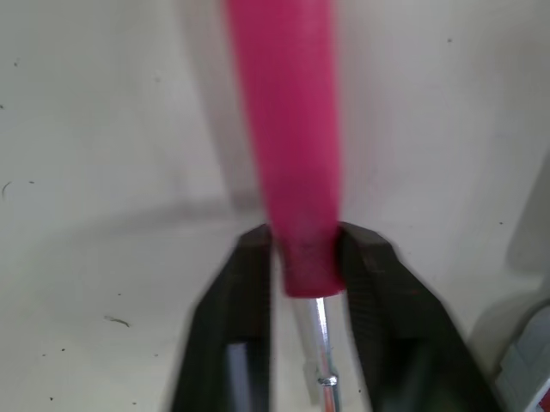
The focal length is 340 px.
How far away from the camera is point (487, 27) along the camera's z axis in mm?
75

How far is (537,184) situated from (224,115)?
89mm

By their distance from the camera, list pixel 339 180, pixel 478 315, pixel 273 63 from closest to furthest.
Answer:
1. pixel 273 63
2. pixel 339 180
3. pixel 478 315

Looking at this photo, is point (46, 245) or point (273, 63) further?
point (46, 245)

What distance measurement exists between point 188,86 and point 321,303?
79 millimetres

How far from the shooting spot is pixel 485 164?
0.295 ft

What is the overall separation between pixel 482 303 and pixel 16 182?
15.3 centimetres

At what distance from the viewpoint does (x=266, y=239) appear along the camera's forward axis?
85 millimetres

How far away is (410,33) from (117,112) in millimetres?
74

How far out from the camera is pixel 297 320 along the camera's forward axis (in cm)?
11.6

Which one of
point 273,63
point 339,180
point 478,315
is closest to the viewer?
point 273,63

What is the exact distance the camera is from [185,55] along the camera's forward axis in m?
0.08

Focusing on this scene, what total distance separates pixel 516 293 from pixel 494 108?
6.8cm

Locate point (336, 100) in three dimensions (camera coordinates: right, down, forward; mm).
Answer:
(15, -26, 79)

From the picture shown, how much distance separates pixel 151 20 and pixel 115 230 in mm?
61

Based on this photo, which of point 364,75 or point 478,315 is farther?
point 478,315

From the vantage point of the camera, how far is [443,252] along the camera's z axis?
0.340 feet

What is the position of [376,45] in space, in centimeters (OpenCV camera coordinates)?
(2.3, -3.7, 7.6)

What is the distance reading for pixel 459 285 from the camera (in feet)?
0.36

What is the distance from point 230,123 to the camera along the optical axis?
0.289ft

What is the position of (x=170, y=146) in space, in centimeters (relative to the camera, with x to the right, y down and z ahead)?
(-2.9, -1.7, 9.1)

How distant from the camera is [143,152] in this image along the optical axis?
92mm
